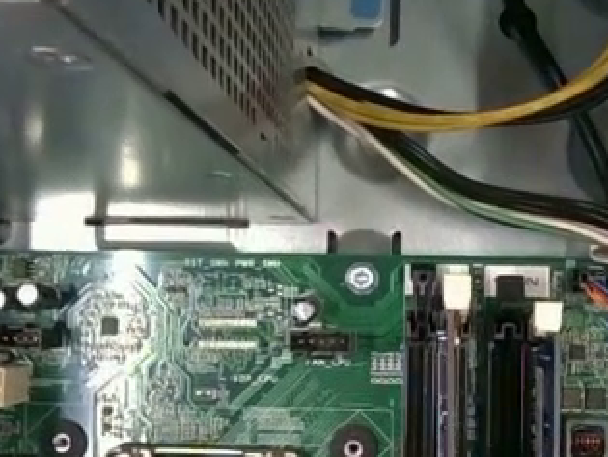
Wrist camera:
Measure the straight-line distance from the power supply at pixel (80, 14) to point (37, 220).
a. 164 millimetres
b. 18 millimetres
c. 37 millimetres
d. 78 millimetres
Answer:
a
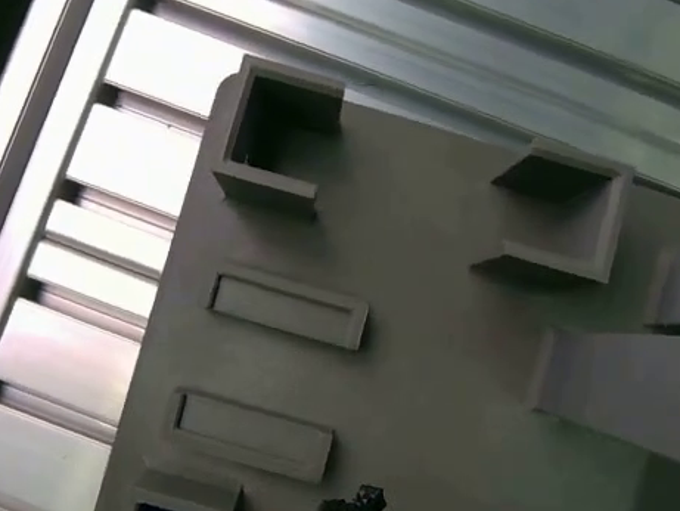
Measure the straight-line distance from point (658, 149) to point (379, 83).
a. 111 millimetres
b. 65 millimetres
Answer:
a
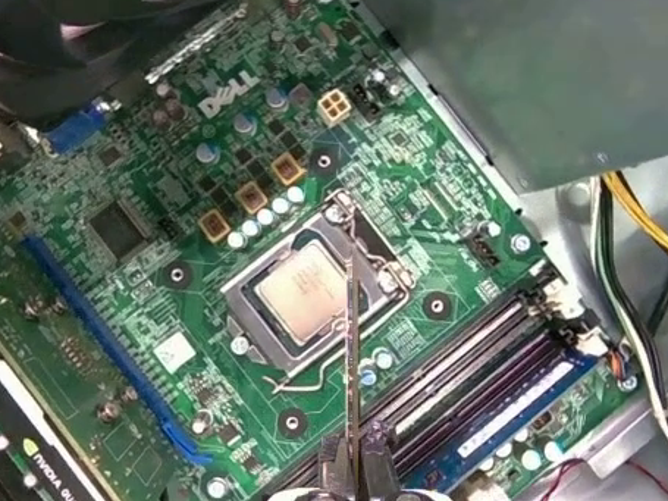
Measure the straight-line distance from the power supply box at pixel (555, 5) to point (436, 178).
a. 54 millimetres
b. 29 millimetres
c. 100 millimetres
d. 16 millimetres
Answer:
c
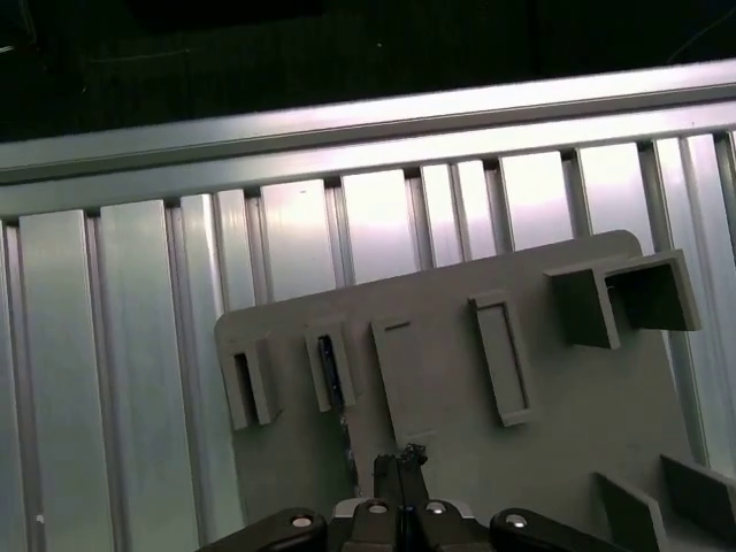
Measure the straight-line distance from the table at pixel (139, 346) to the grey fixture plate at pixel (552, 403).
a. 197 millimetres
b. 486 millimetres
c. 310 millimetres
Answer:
a
